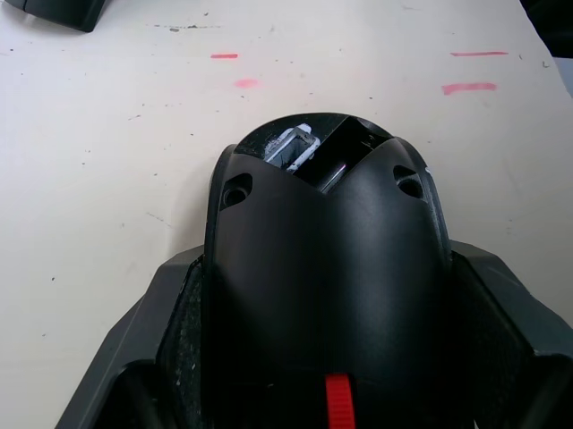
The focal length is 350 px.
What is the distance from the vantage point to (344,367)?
0.223 ft

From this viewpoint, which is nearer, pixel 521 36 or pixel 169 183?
pixel 169 183

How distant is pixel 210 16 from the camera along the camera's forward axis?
0.540 ft

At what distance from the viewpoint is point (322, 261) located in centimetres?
7.7

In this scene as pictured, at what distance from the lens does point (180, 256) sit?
91mm

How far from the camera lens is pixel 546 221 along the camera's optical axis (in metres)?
0.105

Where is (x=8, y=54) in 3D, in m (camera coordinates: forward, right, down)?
(0.159, -0.130, -0.075)

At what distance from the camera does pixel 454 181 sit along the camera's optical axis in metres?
0.114

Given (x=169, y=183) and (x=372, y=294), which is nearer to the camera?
(x=372, y=294)

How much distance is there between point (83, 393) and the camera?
5.5 centimetres

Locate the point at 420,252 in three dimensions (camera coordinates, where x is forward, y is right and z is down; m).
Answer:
(0.078, 0.029, 0.008)

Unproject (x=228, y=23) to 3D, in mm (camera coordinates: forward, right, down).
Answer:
(161, -28, -90)

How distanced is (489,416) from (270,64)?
0.450 ft

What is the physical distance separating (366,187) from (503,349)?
0.043 meters

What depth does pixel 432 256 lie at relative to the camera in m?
0.079

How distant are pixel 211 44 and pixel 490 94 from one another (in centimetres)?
11.7

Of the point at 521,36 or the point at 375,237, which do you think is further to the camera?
the point at 521,36

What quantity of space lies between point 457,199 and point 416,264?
4.5 cm

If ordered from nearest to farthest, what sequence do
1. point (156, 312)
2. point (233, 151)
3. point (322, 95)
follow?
1. point (156, 312)
2. point (233, 151)
3. point (322, 95)

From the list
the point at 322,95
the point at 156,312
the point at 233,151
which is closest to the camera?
the point at 156,312

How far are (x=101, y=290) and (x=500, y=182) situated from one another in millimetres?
129

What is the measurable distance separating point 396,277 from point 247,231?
35mm

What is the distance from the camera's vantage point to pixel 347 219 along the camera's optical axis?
8.0 cm
